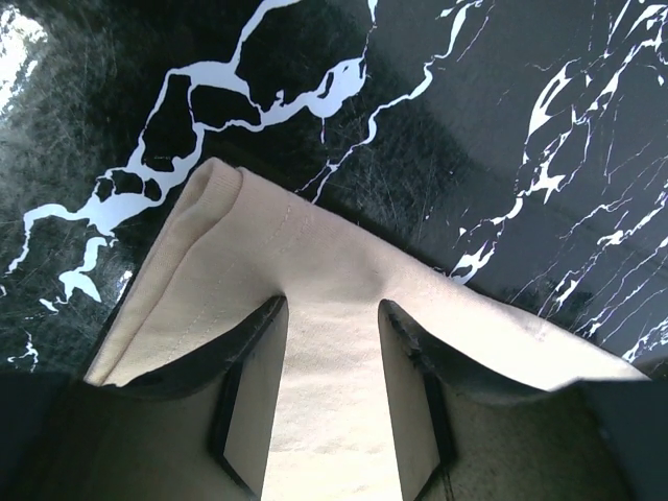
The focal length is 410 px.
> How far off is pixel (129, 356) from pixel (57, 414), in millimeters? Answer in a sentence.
The distance separating pixel (57, 414) and pixel (129, 356) is roughly 114 mm.
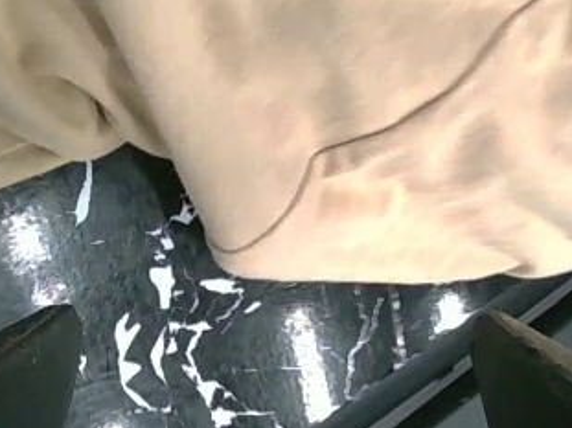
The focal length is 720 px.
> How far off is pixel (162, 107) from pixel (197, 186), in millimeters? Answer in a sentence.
The distance separating pixel (197, 186) and pixel (162, 107) is roughly 23 mm.
